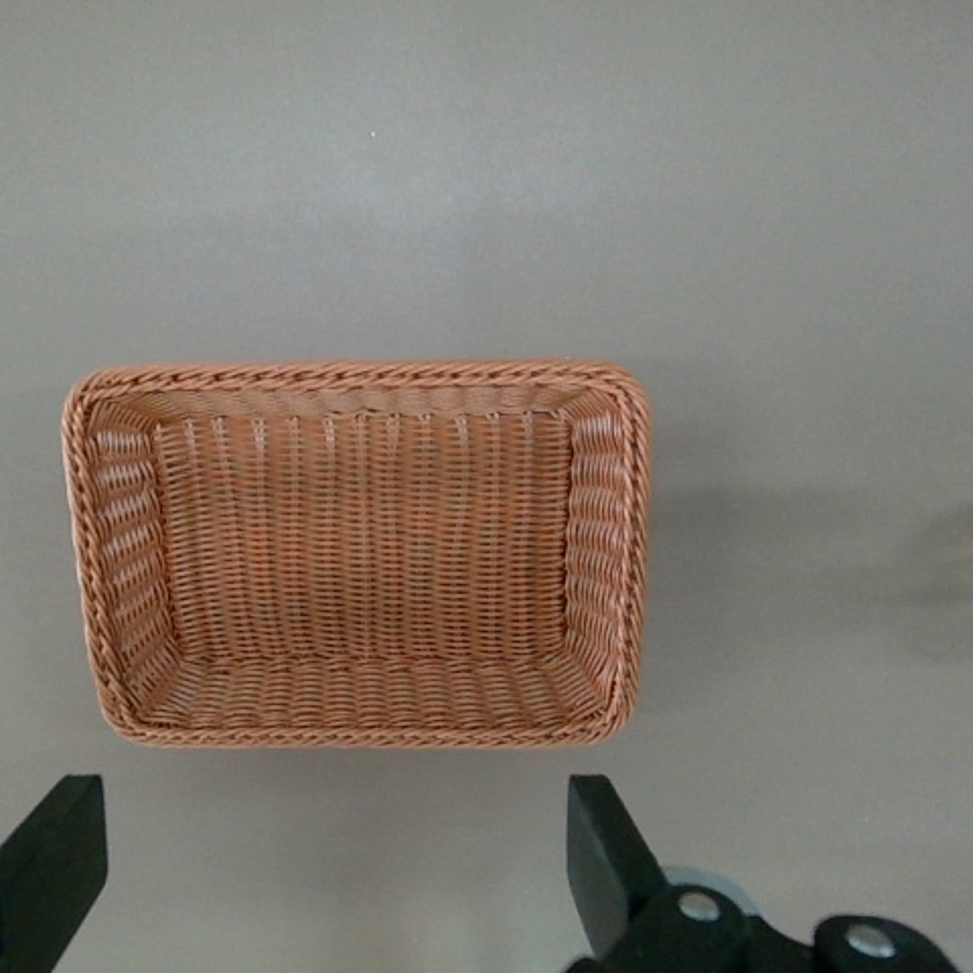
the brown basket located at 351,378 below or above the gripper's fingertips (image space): Above.
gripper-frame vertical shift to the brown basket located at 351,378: Up 4.1 inches.
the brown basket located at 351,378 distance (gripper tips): 12.3 inches.
